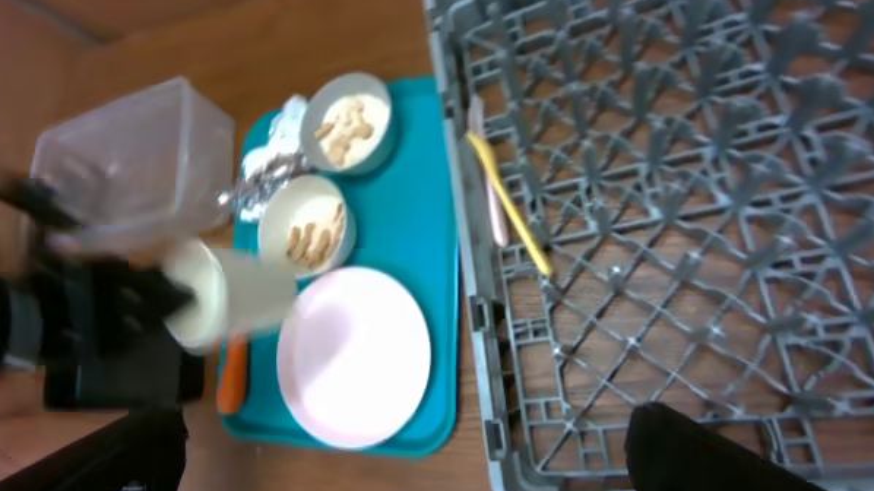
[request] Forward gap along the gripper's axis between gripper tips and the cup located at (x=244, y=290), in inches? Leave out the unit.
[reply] 9.0
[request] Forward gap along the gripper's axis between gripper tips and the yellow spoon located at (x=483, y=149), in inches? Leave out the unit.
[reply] 14.7
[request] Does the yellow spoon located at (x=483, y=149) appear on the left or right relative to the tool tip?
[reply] right
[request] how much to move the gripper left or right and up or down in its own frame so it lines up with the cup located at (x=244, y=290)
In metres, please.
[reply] left 0.118, then down 0.097
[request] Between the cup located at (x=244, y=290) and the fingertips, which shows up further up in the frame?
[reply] the cup located at (x=244, y=290)
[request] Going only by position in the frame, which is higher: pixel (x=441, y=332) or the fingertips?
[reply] pixel (x=441, y=332)
